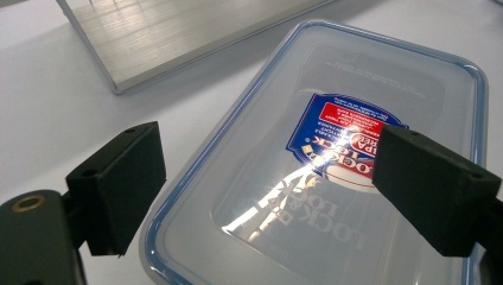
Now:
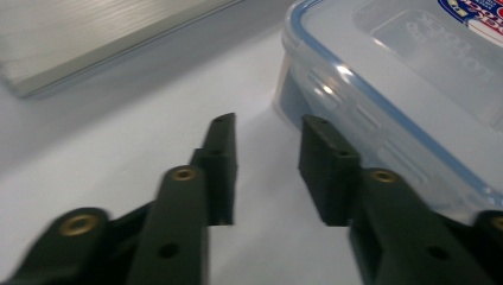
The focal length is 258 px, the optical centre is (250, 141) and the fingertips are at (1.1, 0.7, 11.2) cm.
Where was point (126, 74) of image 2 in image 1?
[185, 79]
